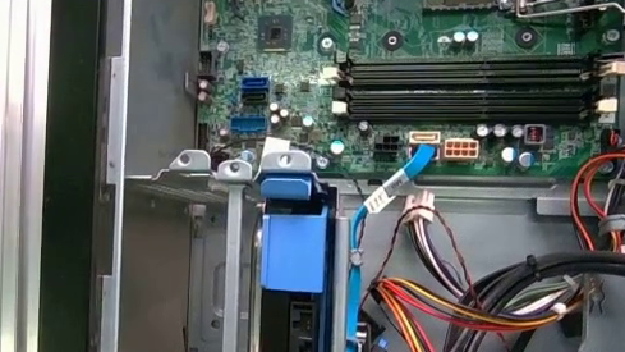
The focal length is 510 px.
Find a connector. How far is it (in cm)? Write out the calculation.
Position in the image: (464, 150)
Endpoints: (444, 149), (478, 149)
Apparent size = 478 - 444 = 34 px
Physical size ~ 1.9 cm
Depth = focal length * physical size / apparent size = 510 * 1.9 / 34 = 28.5 cm
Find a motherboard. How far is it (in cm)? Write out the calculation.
Position in the image: (366, 40)
Endpoints: (201, 49), (624, 49)
Apparent size = 624 - 201 = 423 px
Physical size ~ 24.7 cm
Depth = focal length * physical size / apparent size = 510 * 24.7 / 423 = 29.8 cm
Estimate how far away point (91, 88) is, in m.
0.172
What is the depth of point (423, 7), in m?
0.300
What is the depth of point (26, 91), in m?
0.374
